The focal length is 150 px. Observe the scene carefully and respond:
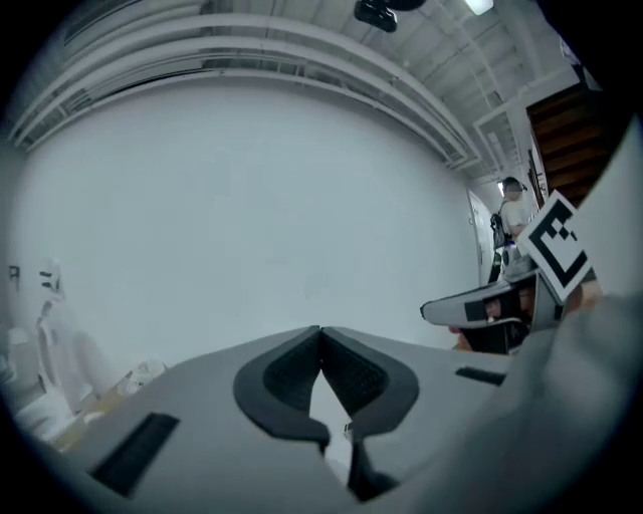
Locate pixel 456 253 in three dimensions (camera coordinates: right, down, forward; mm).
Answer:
(1603, -24, 1441)

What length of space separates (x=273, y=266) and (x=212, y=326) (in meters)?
0.398

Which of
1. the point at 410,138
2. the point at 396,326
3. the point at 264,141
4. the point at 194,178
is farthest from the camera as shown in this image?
the point at 410,138

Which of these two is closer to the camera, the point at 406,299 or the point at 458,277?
the point at 406,299

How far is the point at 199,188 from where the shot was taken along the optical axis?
59.3 centimetres

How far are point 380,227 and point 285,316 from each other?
801 mm

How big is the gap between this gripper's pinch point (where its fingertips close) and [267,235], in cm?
66.3

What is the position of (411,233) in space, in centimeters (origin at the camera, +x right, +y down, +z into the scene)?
(72.6, -17.8, 110.6)

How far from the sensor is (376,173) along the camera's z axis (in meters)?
1.041

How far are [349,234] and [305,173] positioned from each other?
0.441 meters

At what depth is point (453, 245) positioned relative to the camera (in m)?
1.426

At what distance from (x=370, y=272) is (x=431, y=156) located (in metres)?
1.977

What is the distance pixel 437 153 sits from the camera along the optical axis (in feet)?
5.330

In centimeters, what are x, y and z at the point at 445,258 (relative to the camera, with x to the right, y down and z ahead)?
(128.3, 3.1, 130.5)

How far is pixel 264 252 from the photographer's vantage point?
685 millimetres

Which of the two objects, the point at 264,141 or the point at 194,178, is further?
the point at 264,141

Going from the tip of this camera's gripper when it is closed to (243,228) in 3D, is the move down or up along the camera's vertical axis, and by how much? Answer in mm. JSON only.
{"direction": "up", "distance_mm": 181}

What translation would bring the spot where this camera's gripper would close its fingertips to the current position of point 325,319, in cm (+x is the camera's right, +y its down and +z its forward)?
(1.3, 28.2, 64.1)

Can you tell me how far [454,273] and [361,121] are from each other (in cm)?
183.7

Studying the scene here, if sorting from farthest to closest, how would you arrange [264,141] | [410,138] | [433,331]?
[410,138], [433,331], [264,141]

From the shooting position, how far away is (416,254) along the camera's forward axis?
1.100 m

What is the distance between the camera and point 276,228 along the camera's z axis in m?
0.720

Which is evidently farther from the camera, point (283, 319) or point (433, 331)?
point (433, 331)

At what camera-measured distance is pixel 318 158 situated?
2.836 feet

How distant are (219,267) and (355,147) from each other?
3.960 feet

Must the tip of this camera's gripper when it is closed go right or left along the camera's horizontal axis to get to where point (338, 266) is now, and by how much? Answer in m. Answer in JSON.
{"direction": "right", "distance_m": 0.085}

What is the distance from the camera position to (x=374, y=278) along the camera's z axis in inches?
35.54
